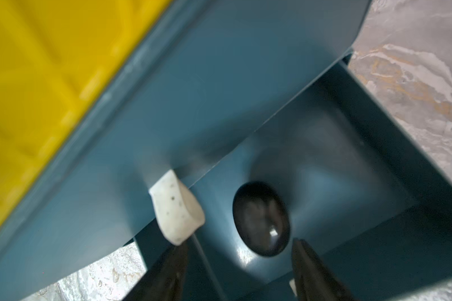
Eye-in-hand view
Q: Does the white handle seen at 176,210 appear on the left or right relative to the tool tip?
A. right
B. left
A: B. left
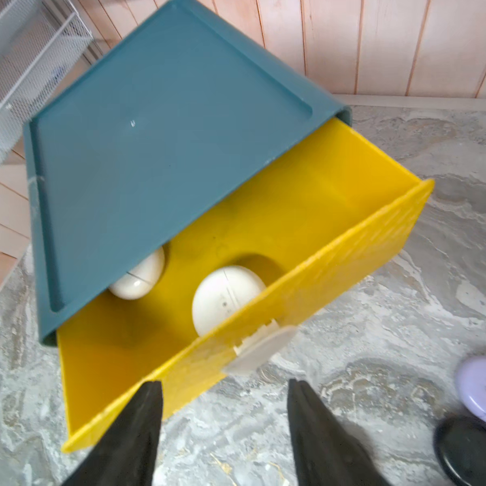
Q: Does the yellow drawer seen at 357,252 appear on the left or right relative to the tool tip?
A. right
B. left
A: A. right
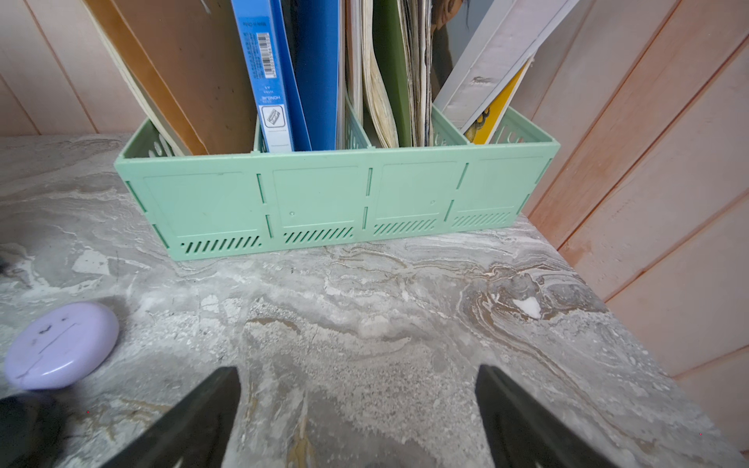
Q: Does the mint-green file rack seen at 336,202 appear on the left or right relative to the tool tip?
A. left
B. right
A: A. left
